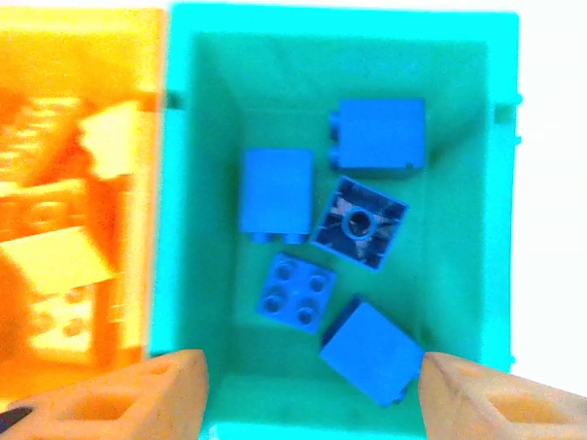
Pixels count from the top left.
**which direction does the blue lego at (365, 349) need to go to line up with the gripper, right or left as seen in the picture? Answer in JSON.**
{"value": "left"}

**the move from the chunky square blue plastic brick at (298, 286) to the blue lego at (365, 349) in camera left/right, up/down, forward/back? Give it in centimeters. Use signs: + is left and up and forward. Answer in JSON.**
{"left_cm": -3.0, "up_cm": -2.6, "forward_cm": -1.4}

